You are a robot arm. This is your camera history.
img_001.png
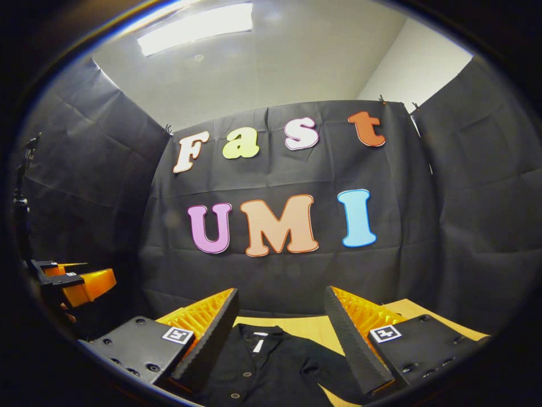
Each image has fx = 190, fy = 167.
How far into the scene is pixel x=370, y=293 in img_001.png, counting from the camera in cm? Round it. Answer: around 65 centimeters
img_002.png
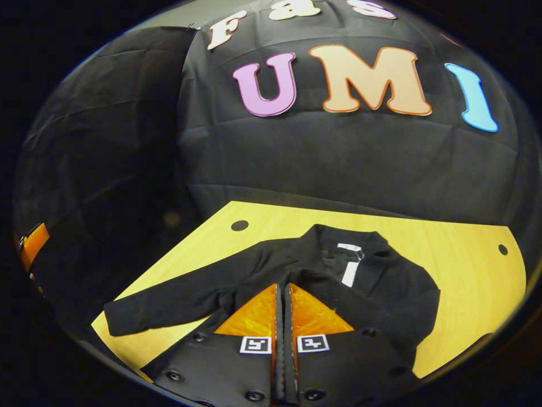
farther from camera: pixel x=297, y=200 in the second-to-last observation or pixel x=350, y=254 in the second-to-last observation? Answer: pixel x=297, y=200 in the second-to-last observation
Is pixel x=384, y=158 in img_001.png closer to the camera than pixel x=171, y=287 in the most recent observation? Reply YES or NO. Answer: NO
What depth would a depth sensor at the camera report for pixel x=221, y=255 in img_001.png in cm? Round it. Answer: around 88 centimeters
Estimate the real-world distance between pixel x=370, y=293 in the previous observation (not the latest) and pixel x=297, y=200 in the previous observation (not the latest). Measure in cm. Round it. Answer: around 61 centimeters
